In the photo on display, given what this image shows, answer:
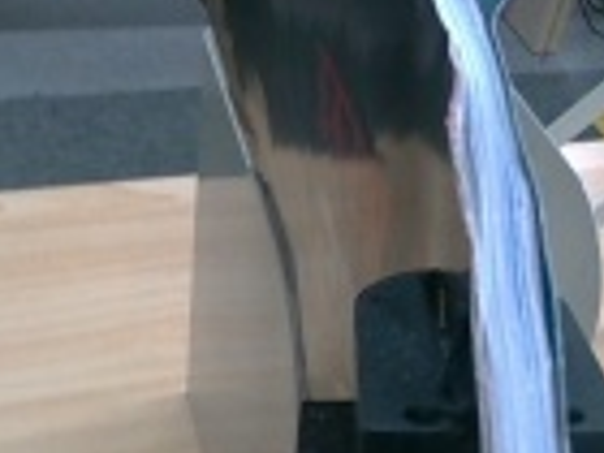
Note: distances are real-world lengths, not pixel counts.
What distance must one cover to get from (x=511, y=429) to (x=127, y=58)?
1737mm

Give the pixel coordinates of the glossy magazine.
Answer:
(368, 105)

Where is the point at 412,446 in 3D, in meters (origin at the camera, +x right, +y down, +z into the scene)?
(0.009, 0.019, 0.077)

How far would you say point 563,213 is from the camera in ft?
0.980

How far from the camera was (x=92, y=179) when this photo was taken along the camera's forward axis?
1.482 meters

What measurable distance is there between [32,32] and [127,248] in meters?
1.414

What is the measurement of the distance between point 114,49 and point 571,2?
89.7 centimetres

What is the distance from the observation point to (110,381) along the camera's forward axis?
403mm

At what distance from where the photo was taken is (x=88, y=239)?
467 millimetres

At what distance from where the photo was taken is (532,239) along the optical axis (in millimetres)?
82

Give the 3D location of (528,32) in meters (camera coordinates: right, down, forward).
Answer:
(0.475, -0.403, 1.964)

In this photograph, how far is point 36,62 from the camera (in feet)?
5.566

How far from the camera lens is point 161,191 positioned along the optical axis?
1.644 ft

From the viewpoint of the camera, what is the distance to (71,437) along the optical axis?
0.380 meters
